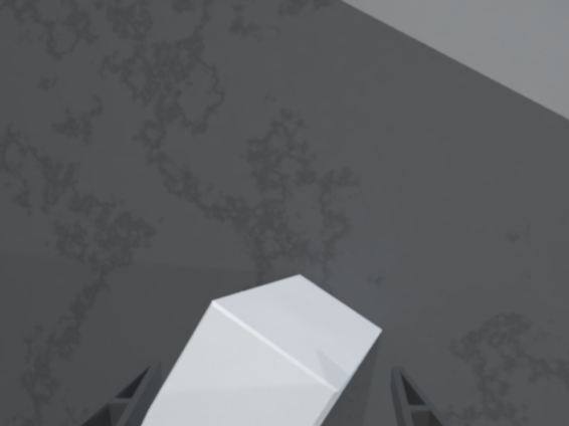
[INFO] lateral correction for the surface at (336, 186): right
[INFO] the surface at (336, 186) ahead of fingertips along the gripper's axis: 0.098 metres
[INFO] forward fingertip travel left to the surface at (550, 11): 0.100 metres
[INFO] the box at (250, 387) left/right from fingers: left: 0.007 metres
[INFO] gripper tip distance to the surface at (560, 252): 0.124 metres
